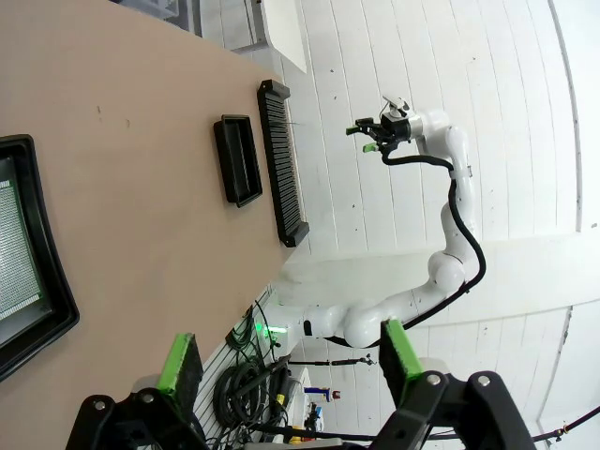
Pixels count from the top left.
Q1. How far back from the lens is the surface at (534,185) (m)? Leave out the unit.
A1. 1.81

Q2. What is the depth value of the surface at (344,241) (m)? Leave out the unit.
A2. 2.18

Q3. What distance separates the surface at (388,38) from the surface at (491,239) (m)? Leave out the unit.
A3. 1.43

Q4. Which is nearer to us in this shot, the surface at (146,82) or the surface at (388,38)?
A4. surface at (146,82)

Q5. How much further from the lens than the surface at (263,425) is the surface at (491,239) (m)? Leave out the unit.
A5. 1.12

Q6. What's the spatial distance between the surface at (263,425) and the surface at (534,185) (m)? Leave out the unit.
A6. 2.06

